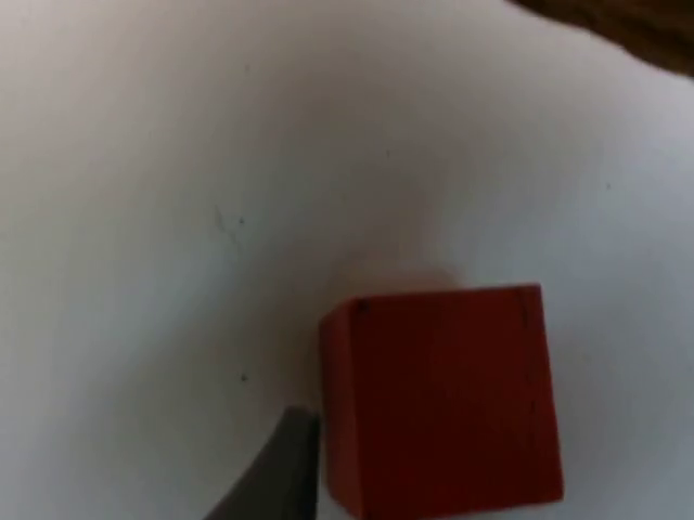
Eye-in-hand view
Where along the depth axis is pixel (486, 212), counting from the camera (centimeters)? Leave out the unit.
21.4
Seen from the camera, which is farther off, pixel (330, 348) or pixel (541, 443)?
pixel (330, 348)
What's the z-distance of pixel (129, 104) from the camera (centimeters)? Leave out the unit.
19.9
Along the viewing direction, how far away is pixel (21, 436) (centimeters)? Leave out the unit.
17.8
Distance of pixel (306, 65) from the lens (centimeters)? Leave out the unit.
21.2
